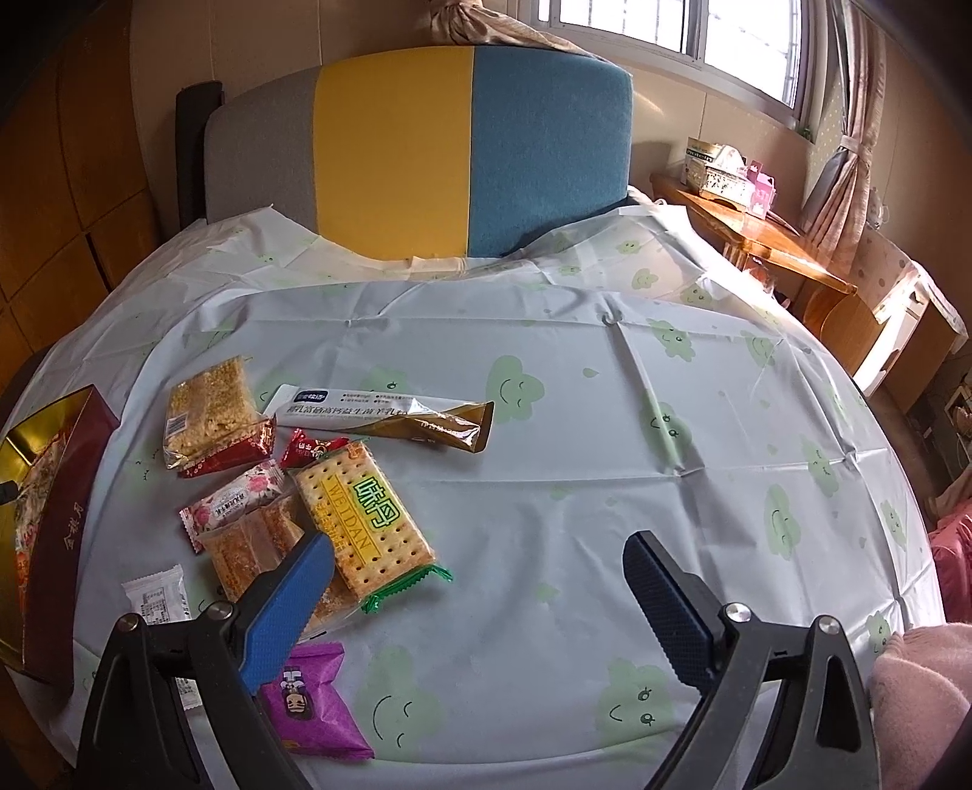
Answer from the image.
**Question:** Quick one: is the long white-and-gold bar at 389,416 under 2.2 in wide? Return JSON.
**Answer:** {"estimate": true}

**Question:** I need to know which of the pink-flowered snack at 234,495 and the wooden side table at 759,243 is farther from the camera. Return JSON.
**Answer:** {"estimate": "wooden side table"}

**Question:** Depth reading at the green-edged cracker pack at 364,517 (inches)? A rough figure will do. Return JSON.
**Answer:** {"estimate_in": 8}

**Question:** Who's farther from the camera here, the purple packet at 313,699 or the crispy rice pack at 206,412? Return JSON.
**Answer:** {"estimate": "crispy rice pack"}

